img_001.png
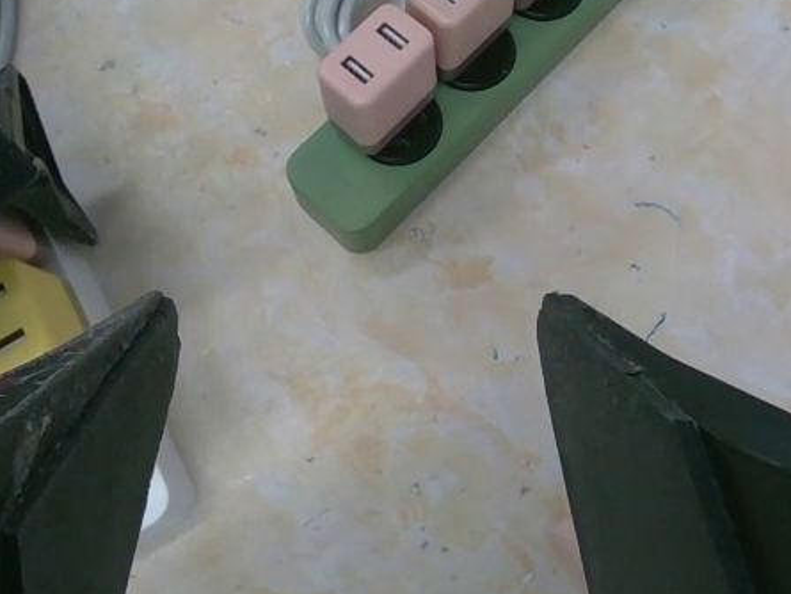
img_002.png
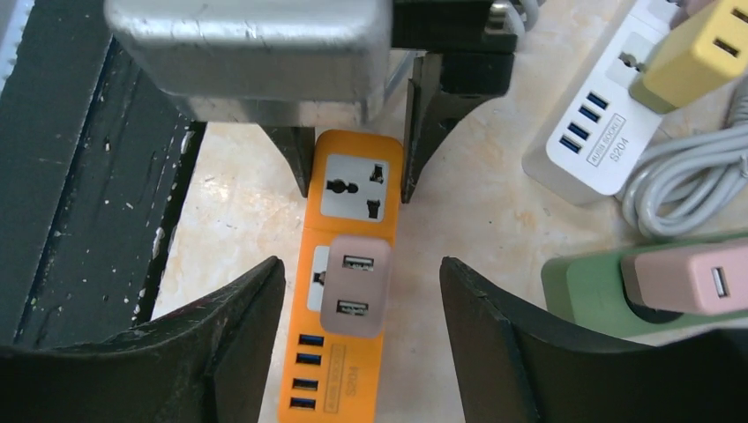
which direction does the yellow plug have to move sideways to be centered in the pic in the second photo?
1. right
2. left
2
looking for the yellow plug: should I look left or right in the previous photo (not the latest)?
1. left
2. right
1
